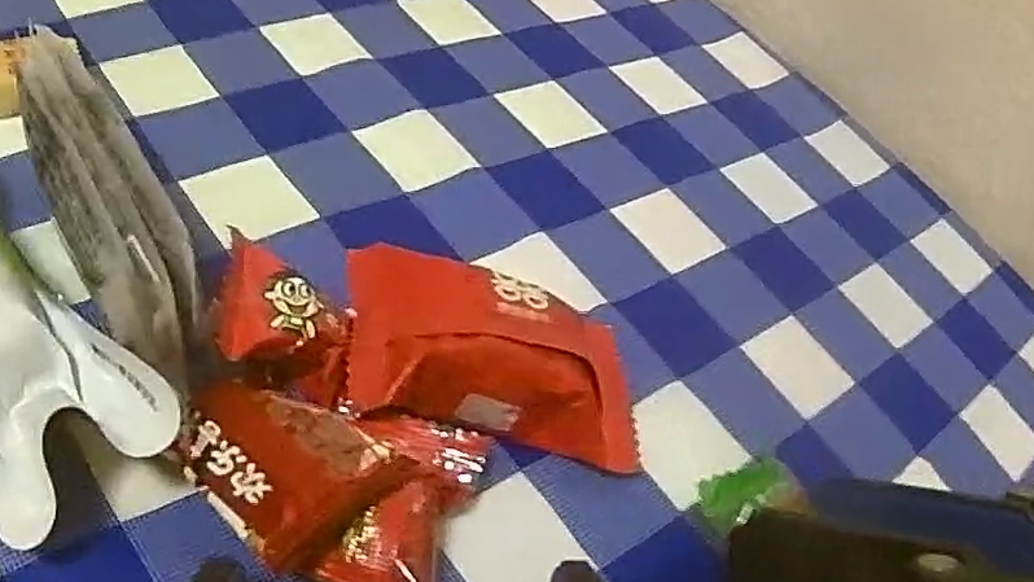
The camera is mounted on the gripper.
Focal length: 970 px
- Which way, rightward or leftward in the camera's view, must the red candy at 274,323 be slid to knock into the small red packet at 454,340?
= rightward
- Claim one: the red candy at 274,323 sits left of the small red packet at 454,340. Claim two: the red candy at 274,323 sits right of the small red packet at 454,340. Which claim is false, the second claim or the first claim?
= the second claim
